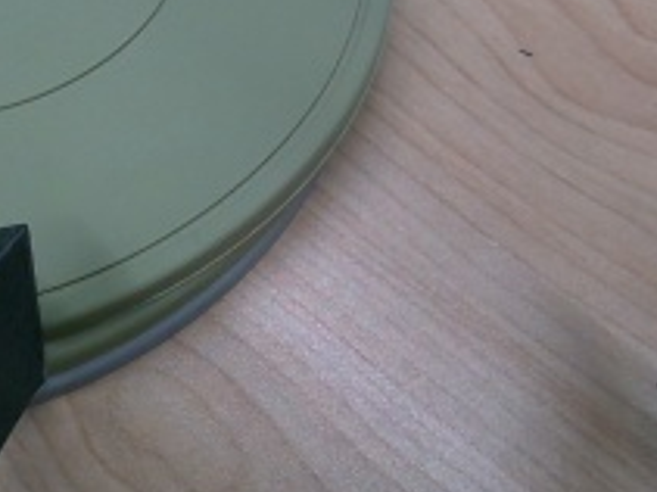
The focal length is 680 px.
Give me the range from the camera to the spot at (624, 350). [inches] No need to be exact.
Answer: 5 in.
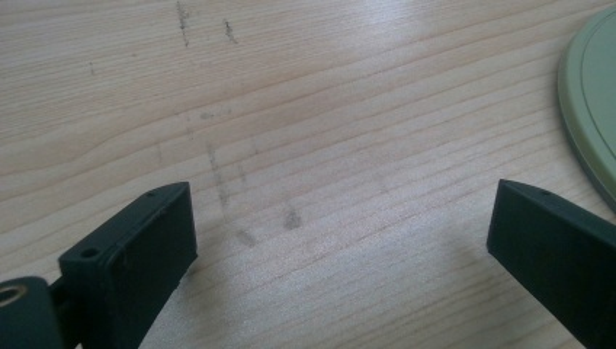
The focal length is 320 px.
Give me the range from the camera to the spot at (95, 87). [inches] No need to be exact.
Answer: 5 in.
